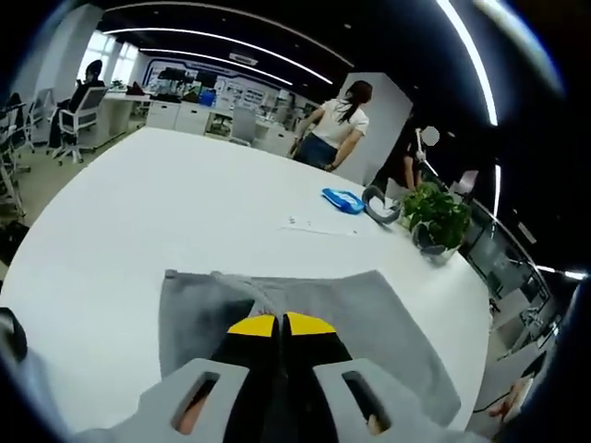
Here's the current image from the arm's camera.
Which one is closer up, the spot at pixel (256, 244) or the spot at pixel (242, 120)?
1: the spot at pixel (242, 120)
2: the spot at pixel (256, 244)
2
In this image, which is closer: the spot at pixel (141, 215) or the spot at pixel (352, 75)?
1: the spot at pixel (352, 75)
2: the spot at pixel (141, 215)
2
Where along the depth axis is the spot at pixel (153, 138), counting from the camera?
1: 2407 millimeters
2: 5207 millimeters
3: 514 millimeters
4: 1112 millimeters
3
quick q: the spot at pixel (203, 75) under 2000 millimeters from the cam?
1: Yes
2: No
2
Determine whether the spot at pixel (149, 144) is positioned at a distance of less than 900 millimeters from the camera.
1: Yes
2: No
1
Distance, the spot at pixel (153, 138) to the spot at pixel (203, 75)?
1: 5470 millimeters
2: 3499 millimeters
1
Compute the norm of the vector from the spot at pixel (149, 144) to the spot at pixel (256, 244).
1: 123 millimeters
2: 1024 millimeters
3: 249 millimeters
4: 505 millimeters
4
